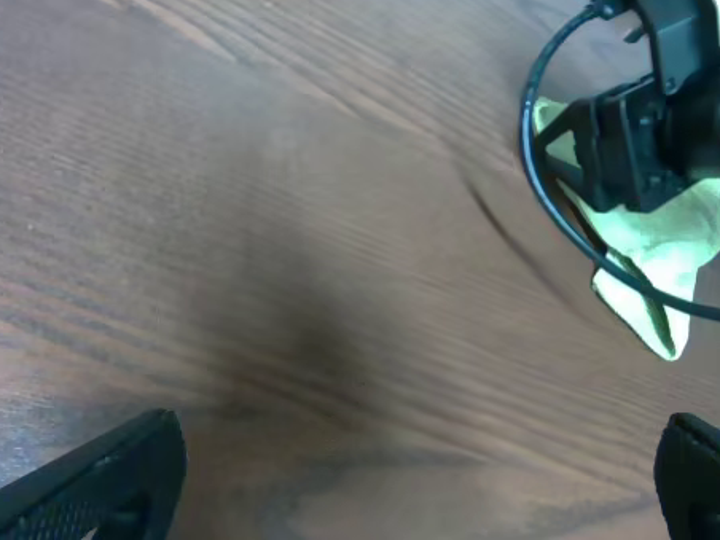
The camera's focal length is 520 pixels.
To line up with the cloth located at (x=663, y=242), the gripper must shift right.
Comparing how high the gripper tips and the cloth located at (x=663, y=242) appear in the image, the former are lower.
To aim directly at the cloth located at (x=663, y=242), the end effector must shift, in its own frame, down.
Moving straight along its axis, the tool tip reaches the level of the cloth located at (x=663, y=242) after 28.1cm.
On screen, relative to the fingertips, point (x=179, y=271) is higher.
